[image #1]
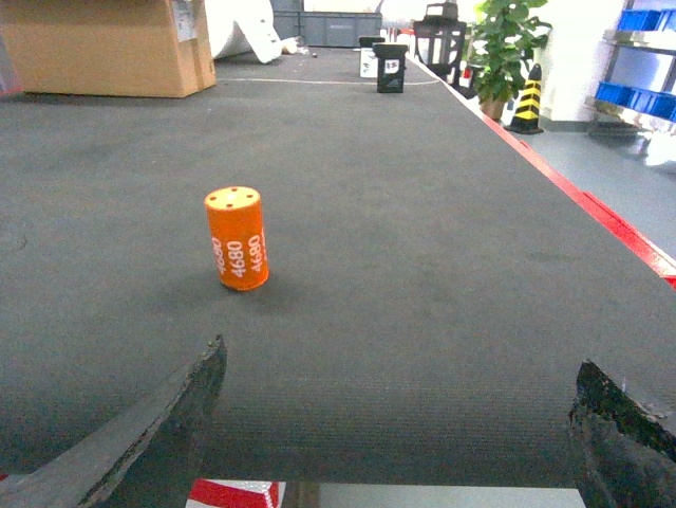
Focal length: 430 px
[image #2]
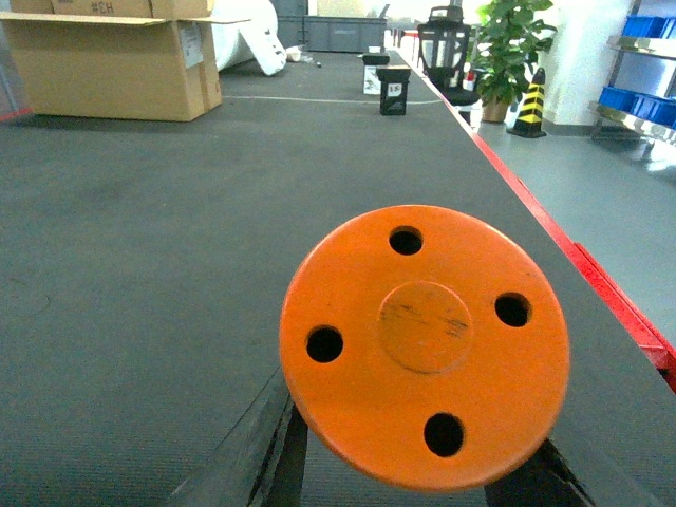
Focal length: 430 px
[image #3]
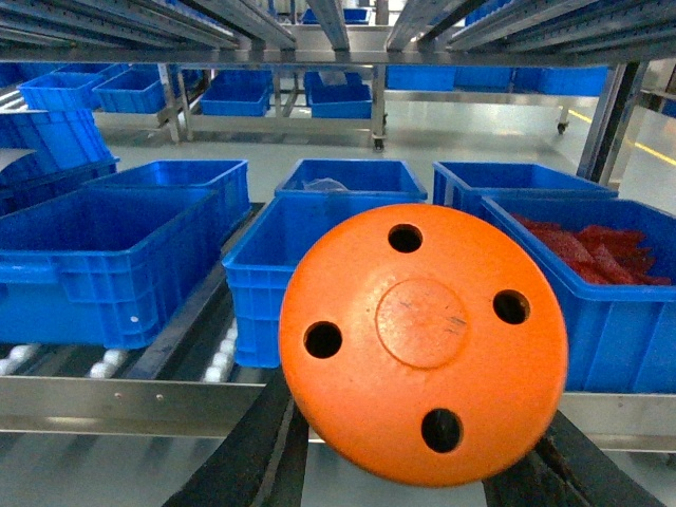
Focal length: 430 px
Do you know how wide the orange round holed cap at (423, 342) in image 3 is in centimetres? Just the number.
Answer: 4.5
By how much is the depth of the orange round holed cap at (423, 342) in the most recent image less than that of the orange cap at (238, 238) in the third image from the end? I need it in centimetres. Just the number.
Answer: 27.8
